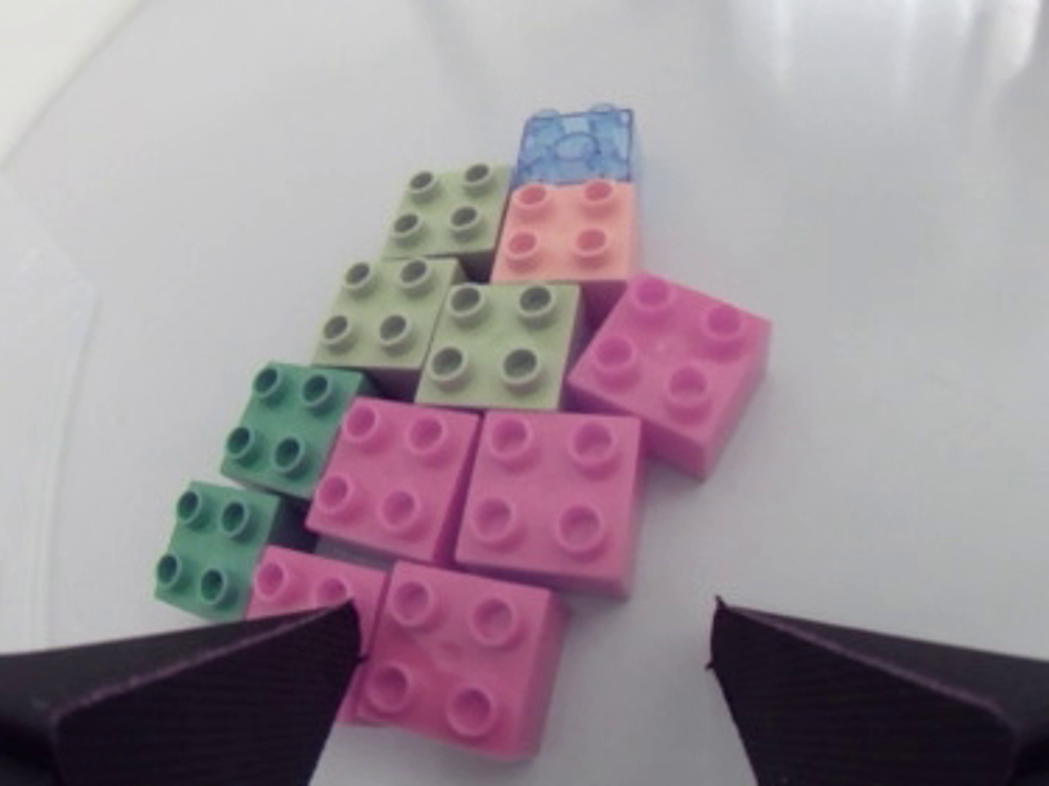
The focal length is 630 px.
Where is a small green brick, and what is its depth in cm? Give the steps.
Pixel: (513, 323)
Edges: (433, 342), (573, 348)
Size in pixels = sqrt((573 - 433)^2 + (348 - 342)^2) = 140 px
Physical size: about 3.0 cm
Depth = focal length * physical size / size in pixels = 630 * 3.0 / 140 = 13.5 cm
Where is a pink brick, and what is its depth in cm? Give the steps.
Pixel: (667, 367)
Edges: (599, 330), (743, 406)
Size in pixels = sqrt((743 - 599)^2 + (406 - 330)^2) = 163 px
Physical size: about 3.2 cm
Depth = focal length * physical size / size in pixels = 630 * 3.2 / 163 = 12.4 cm
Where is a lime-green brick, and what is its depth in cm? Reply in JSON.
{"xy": [451, 208], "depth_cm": 15.3}
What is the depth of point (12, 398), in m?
0.218
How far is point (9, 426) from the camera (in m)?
0.210
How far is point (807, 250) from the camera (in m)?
0.145
